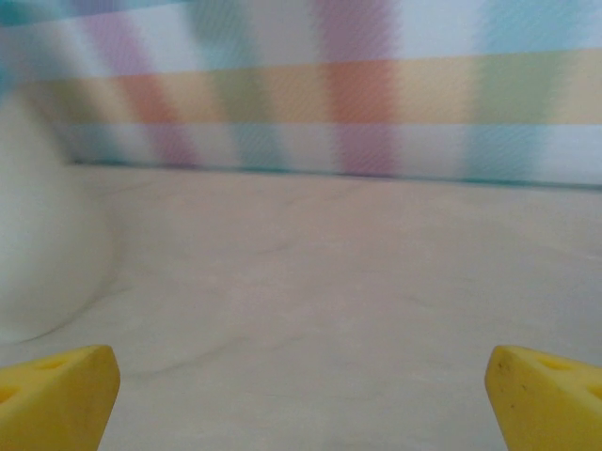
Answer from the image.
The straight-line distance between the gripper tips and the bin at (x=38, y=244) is 43 cm.
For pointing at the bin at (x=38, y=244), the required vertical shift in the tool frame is down.
